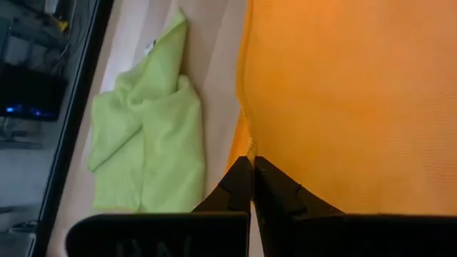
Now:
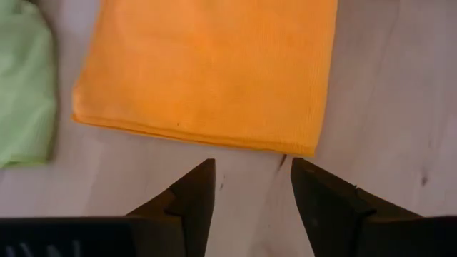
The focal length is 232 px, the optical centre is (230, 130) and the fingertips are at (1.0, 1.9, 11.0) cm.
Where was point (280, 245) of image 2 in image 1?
out of view
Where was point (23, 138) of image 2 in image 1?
[179, 196]
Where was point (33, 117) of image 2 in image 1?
[187, 178]
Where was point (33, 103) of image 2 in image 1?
[187, 166]
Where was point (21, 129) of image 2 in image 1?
[178, 188]
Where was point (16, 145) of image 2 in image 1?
[173, 201]
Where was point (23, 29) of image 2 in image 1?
[181, 103]
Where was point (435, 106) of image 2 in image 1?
out of view
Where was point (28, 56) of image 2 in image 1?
[183, 124]
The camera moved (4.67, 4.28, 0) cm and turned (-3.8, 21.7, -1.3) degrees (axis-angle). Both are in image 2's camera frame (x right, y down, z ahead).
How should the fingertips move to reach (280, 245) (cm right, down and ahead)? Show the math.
Match in image 1: out of view, so can't triangulate
Estimated depth ≈ 16.1 cm
Right of the camera = (x − centre x) × depth ÷ focal length = (280 − 230) × 16.1 ÷ 232 = 3.5 cm
Down from the camera = (y − centre y) × depth ÷ focal length = (245 − 130) × 16.1 ÷ 232 = 8.0 cm
Offset = (right, down, depth) − fingertips = (3.5, 8.0, 16.1) − (1.0, 1.9, 11.0) = (2.5, 6.1, 5.1) cm
Would closing now pinch that exact spot? no
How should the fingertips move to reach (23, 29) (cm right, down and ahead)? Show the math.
Match in image 1: (181, 103)
Lens distortion: small
Without the rotation = (181, 103) rotated by (3.8, -21.7, 1.3) degrees = (75, 78)
Shift in x = 75 − 23 = 52 px
Pixels from centre = 75 − 230 = -155 px
Depth = (focal length × move right − pixels from centre × move ahead) ÷ shift = (232 × 4.67 − (-155) × 0) ÷ 52 = (1083.44 − 0) ÷ 52 = 1083.44 ÷ 52 = 20.8 cm
Right of the camera ≈ -18.8 cm
Down from the camera ≈ -9.2 cm
Offset = (right, down, depth) − fingertips = (-18.8, -9.2, 20.8) − (1.0, 1.9, 11.0) = (-19.8, -11.1, 9.8) cm
Would closing now pinch that exact spot? no
